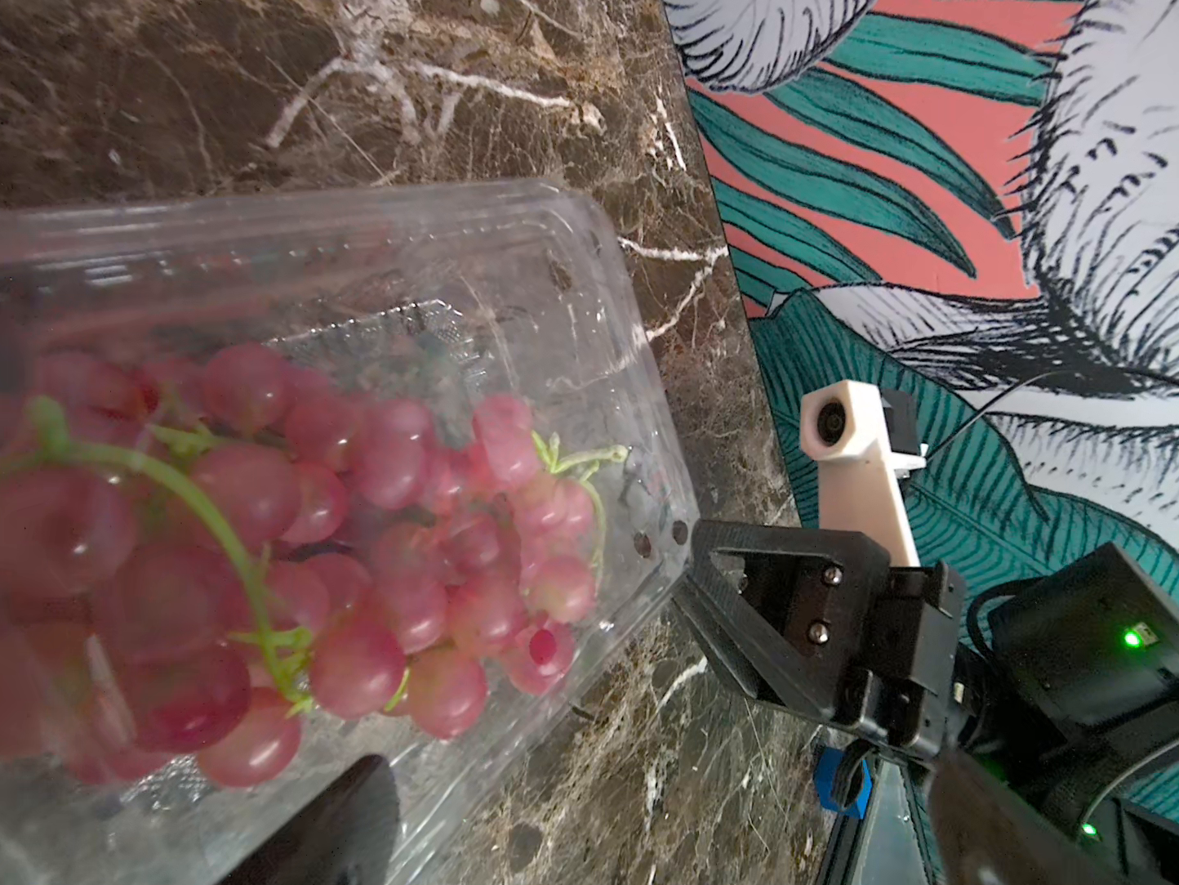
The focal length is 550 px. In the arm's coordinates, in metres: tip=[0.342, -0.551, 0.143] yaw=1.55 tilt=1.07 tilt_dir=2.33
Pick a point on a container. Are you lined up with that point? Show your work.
Container: at (14, 864)
Spot straight below the gripper: (344, 700)
Gap right in the image ≈ -0.064 m
Gap up in the image ≈ -0.021 m
Image right, in the arm's axes = (cos(yaw), sin(yaw)) = (cos(1.55), sin(1.55)) = (0.021, 1.000)
Image up, in the arm's axes = (-sin(yaw), cos(yaw)) = (-1.000, 0.021)
Move = gap right × image right + gap up × image up = -0.064 × (0.021, 1.000) + (-0.021) × (-1.000, 0.021) = (0.020, -0.064) m
Target = tip + move = (0.342, -0.551) + (0.020, -0.064) = (0.362, -0.615) m
Distance to move = √(0.020² + (-0.064)²) = 0.067 m
Lined up (within 0.02 m)? 0.067 ≥ 0.02, so no
